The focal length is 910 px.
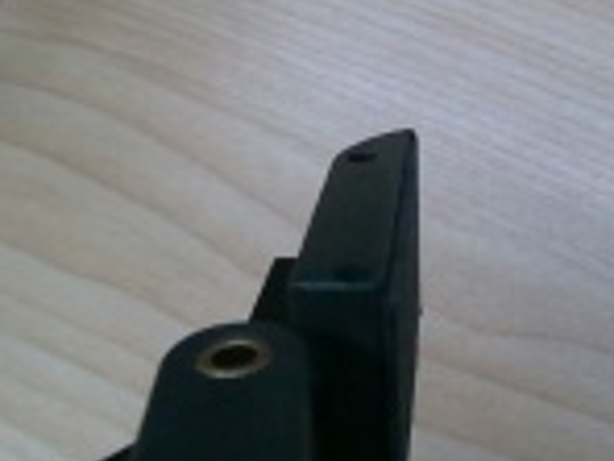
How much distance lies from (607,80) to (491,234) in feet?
0.13

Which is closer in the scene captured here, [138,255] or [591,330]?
[591,330]

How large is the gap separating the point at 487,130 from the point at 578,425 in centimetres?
6.0

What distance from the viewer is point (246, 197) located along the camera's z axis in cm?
18.6

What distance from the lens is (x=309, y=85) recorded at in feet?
0.63

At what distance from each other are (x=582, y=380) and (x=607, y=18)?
2.99 inches

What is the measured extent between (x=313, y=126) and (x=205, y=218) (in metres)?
0.03

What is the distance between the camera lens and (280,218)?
182 millimetres

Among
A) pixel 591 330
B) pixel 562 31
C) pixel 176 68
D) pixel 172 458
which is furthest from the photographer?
pixel 176 68

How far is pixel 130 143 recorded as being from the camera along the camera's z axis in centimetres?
19.8

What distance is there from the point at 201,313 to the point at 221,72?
53 mm

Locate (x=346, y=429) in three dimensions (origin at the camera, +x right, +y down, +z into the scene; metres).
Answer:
(0.004, 0.016, 0.078)

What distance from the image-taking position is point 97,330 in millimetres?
184

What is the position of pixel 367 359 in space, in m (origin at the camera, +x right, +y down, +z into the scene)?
(0.005, 0.010, 0.075)

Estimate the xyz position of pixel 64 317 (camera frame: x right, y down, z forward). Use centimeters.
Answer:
(-4.5, 1.6, 18.7)

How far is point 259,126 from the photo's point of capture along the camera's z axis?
0.19 metres

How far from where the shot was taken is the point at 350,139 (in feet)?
0.61

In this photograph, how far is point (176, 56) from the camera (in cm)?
20.3

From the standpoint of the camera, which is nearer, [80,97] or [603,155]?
[603,155]

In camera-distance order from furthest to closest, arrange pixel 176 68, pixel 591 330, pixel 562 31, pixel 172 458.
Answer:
pixel 176 68, pixel 562 31, pixel 591 330, pixel 172 458

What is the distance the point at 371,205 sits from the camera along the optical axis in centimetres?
8.7

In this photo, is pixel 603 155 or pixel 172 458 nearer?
pixel 172 458

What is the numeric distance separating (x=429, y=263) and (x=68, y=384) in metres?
0.07
